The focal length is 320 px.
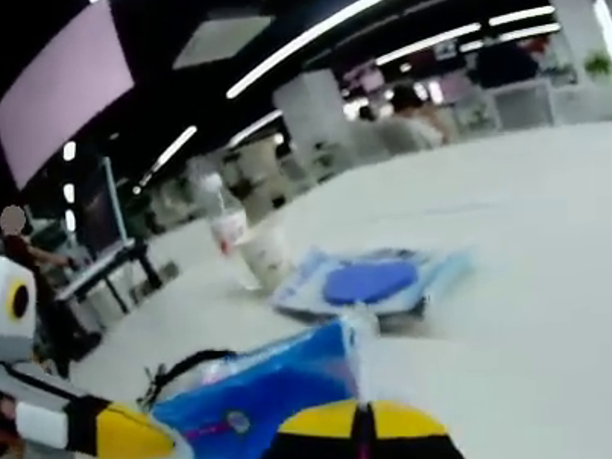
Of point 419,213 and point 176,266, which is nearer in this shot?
point 419,213

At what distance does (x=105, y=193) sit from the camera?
0.791m

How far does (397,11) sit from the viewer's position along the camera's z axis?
4.186 metres

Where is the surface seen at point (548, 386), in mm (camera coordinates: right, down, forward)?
(131, 85, 123)

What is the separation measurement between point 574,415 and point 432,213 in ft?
1.243

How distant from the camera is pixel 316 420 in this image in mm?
85

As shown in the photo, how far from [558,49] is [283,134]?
490.9 cm

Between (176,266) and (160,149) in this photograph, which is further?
(160,149)

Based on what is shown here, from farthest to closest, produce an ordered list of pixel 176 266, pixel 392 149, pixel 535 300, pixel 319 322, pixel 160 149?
pixel 160 149 > pixel 392 149 > pixel 176 266 > pixel 319 322 > pixel 535 300

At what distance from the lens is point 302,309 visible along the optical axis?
12.76 inches

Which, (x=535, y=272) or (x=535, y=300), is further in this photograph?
(x=535, y=272)

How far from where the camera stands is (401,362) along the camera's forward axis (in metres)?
0.205

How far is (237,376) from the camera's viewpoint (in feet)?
0.518

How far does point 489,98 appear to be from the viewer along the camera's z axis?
1.680 m

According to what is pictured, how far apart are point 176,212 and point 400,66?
4.398 m

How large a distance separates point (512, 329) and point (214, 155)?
5.864 m

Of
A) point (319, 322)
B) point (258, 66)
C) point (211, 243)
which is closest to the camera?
point (319, 322)

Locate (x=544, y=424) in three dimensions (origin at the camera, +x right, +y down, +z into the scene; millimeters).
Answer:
(116, 97, 105)

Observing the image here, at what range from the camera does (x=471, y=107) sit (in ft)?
9.478

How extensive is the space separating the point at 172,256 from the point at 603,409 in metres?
2.335

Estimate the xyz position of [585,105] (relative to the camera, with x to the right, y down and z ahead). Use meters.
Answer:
(2.476, -1.256, 1.967)

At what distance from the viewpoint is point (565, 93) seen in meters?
1.949

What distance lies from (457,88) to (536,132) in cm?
267.2
